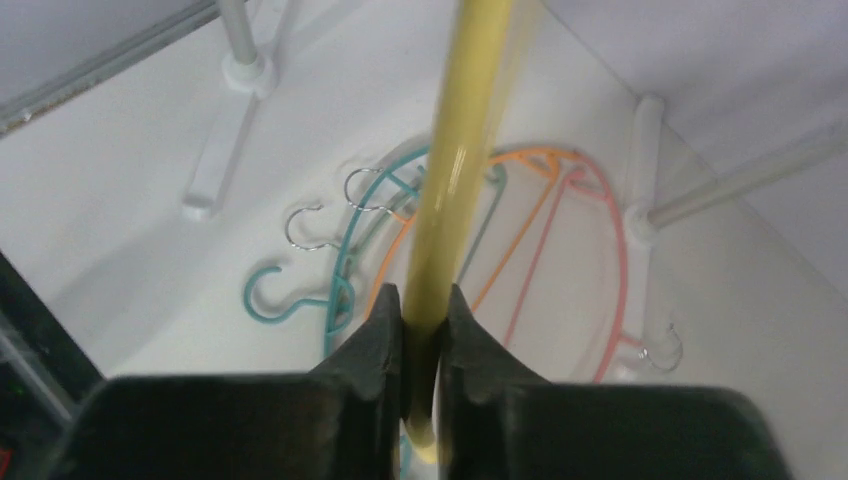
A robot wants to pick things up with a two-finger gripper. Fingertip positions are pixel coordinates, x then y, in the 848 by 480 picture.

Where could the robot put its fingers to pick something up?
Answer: [[337, 227], [362, 240]]

